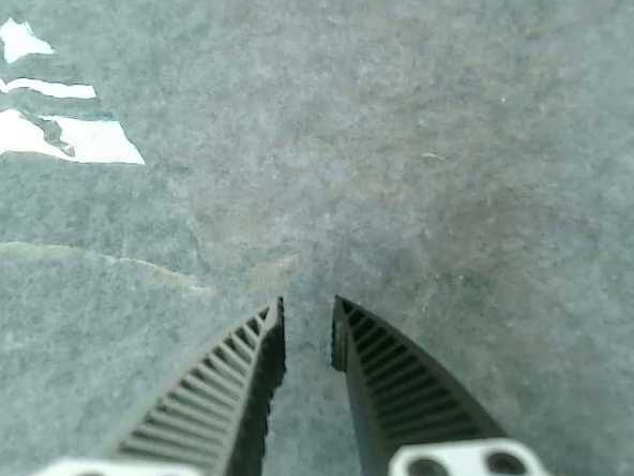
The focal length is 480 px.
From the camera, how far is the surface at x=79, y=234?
16.0 cm

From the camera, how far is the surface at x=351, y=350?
11.2 cm

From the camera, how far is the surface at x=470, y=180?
16.0 cm

